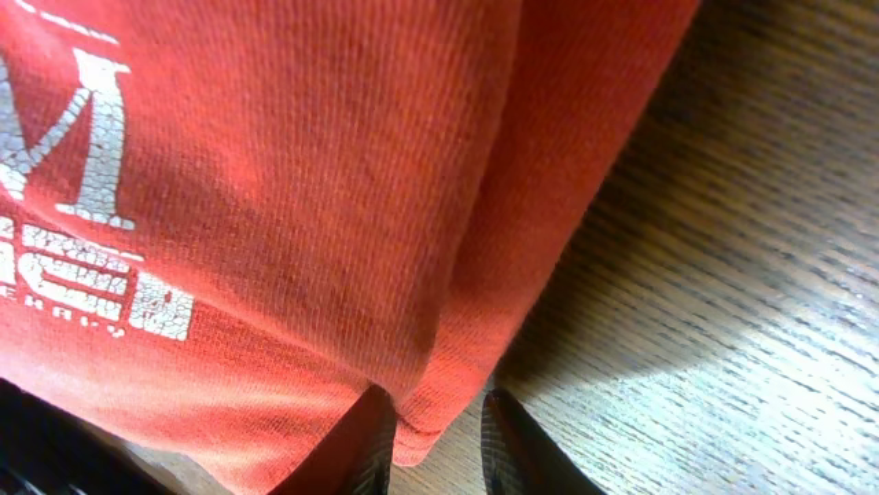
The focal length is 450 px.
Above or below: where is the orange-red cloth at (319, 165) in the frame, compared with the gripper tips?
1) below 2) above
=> 2)
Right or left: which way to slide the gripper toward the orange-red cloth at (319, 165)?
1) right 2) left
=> 2)
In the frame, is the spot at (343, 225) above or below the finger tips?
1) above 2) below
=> 1)
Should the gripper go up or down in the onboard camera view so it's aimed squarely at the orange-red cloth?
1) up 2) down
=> 1)
